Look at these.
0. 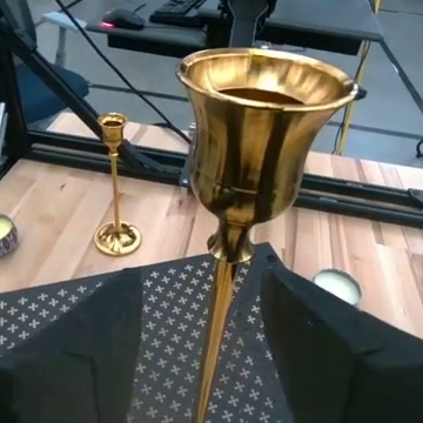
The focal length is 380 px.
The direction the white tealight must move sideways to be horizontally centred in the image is left.
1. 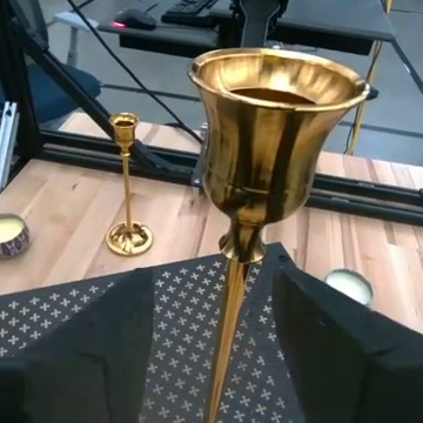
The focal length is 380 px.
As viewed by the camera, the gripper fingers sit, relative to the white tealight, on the left.
